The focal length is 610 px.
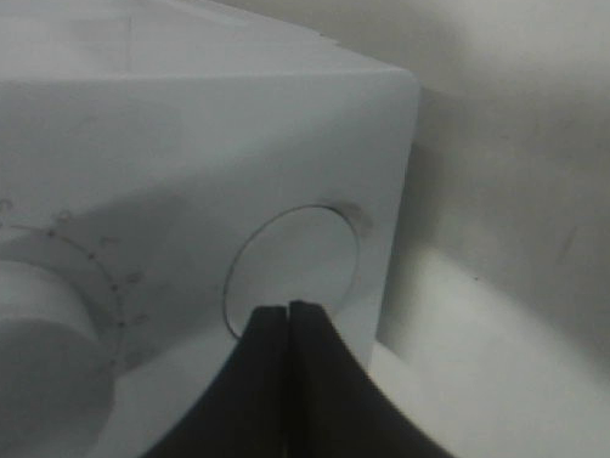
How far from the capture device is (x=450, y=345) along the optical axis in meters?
0.159

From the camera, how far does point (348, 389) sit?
3.41 inches

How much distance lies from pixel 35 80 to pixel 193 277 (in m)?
0.046

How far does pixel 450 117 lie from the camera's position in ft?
0.478

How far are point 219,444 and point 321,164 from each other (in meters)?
0.065

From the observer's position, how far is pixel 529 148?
0.424 feet

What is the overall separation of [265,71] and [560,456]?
0.103 m

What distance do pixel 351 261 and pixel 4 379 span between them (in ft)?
0.250

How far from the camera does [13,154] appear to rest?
8.9 centimetres

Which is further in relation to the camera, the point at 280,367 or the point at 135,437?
the point at 135,437

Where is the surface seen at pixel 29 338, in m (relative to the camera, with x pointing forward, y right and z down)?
(0.088, -0.040, 0.016)

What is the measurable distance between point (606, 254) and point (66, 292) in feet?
0.323

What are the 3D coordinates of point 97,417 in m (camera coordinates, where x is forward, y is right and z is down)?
(0.100, -0.034, 0.031)

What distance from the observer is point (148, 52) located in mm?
118

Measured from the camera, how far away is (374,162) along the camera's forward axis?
13.2 centimetres

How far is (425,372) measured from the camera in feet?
0.551

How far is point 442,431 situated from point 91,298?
104mm

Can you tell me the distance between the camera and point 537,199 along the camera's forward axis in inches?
5.10

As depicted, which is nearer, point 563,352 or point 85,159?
point 85,159

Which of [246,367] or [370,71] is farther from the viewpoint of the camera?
[370,71]

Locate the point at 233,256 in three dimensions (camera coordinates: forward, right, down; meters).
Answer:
(0.120, -0.014, 0.006)
